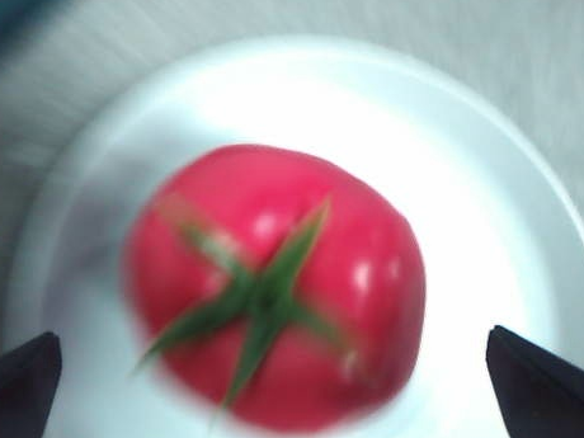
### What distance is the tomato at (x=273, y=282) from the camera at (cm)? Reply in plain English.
Estimated at 14.4 centimeters.

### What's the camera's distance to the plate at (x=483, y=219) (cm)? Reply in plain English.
Approximately 21.5 centimeters.

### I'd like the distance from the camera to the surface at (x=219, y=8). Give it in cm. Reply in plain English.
Approximately 22.5 centimeters.

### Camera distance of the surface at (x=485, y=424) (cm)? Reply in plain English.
The depth is 19.8 centimeters.

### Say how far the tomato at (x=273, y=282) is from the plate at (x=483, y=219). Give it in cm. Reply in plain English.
They're about 10.4 centimeters apart.

